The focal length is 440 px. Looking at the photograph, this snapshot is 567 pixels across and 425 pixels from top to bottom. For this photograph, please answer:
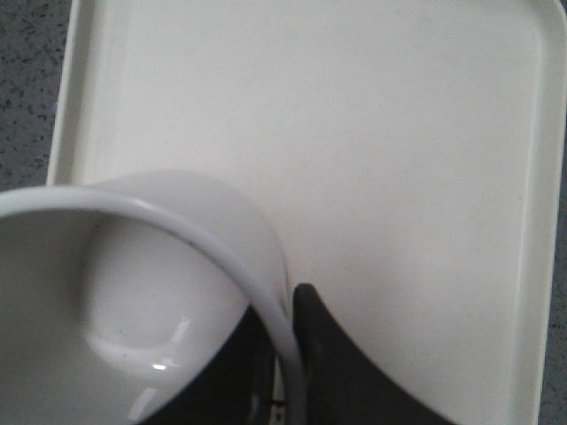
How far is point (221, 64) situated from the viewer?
190 mm

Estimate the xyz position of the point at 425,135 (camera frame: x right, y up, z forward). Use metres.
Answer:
(0.068, 0.032, 0.206)

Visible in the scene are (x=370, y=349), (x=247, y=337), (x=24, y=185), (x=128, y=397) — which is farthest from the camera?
(x=370, y=349)

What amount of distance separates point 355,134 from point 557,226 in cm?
11.6

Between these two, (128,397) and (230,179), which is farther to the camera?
(230,179)

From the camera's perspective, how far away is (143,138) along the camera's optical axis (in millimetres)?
184

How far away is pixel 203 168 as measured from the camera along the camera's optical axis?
0.188m

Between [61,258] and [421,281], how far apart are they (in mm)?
152

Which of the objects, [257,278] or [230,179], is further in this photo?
[230,179]

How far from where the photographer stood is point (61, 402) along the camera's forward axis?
0.133 meters

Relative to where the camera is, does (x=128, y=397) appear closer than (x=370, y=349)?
Yes

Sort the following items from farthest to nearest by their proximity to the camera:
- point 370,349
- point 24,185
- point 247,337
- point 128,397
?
point 370,349, point 24,185, point 128,397, point 247,337

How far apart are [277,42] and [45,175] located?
0.113 meters

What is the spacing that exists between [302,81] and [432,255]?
10.1cm

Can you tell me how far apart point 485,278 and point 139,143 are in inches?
6.70

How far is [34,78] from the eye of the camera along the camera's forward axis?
178 mm

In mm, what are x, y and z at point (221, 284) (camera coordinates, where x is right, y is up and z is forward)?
(-24, -32, 172)

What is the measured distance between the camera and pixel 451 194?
0.208 m

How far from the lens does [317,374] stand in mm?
77

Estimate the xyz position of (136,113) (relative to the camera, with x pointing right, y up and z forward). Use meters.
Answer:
(-0.060, 0.037, 0.184)

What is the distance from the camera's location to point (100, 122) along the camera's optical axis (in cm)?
18.1

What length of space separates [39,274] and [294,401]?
0.304 ft

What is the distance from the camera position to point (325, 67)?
0.651 feet
